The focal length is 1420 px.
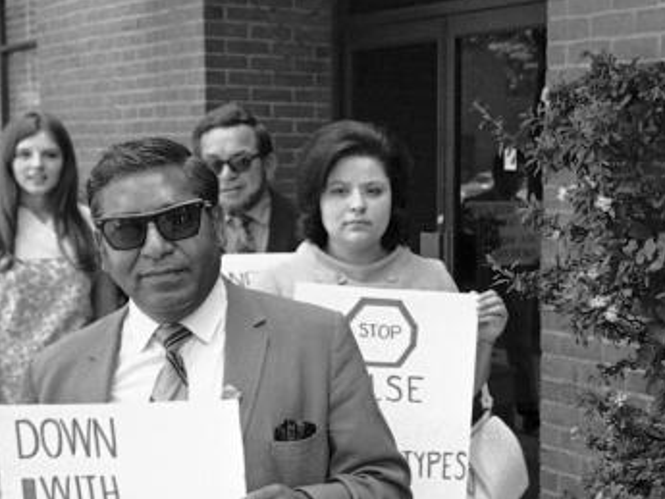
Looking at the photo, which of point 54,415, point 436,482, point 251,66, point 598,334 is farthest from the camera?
point 251,66

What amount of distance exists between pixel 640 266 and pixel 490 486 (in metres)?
1.18

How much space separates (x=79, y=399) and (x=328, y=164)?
1155 mm

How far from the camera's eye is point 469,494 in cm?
346

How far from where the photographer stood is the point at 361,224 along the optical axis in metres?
3.43

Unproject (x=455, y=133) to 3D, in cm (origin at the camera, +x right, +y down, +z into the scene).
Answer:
(60, -56, 690)

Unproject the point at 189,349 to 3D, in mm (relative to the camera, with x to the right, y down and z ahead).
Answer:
(-236, 169, 2418)

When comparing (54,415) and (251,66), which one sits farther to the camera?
(251,66)

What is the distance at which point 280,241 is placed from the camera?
4647 mm

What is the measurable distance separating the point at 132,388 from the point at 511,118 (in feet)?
14.1

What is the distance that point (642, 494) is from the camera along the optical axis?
4305mm

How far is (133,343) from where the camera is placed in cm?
249

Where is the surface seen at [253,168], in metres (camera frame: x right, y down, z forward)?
(-0.24, -0.25, 4.54)

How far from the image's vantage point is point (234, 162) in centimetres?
448

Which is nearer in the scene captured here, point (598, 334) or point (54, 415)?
point (54, 415)

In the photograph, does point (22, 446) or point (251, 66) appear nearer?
point (22, 446)

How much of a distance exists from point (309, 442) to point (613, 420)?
2335 millimetres

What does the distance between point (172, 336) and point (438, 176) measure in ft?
15.8

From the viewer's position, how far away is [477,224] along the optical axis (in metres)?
6.90

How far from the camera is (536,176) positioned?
6.06m

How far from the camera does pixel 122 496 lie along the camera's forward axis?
2.28 metres

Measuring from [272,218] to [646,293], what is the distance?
1224 millimetres

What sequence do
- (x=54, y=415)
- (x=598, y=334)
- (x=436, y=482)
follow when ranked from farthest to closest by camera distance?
(x=598, y=334) → (x=436, y=482) → (x=54, y=415)
